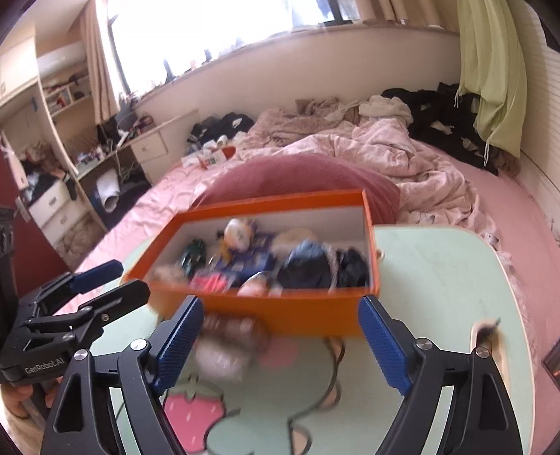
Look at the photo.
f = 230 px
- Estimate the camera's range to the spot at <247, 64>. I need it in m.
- approx. 1.123 m
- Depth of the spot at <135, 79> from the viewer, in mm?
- approx. 1441 mm
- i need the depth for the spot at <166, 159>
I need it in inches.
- approx. 52.2 in
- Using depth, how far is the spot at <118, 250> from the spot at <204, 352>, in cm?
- approx. 82.7 cm
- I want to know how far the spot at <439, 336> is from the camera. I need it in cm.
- approx. 13.9 cm
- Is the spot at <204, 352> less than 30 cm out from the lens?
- yes
